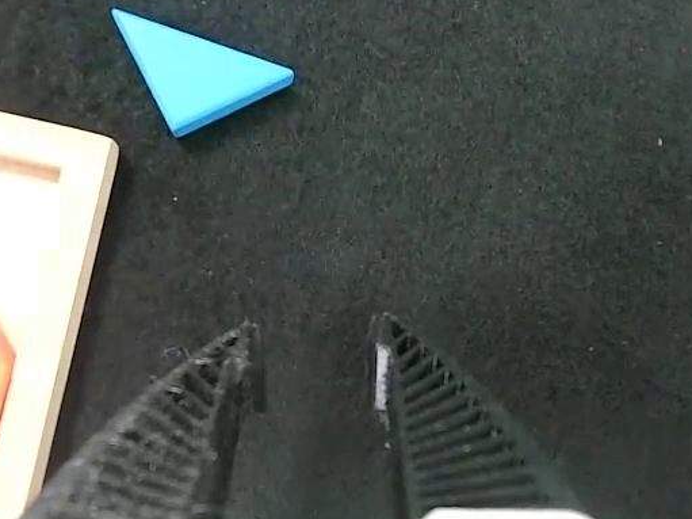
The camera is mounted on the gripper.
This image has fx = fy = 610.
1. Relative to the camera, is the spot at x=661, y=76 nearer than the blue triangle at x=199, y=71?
No.
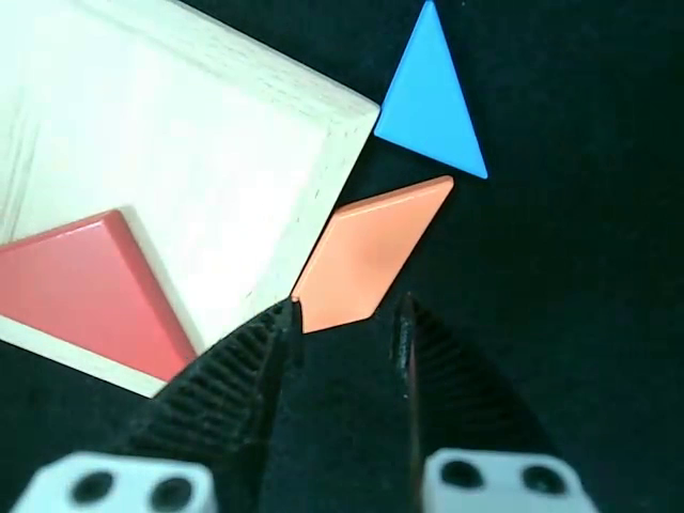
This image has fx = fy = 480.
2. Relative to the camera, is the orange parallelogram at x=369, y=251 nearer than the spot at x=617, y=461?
Yes.
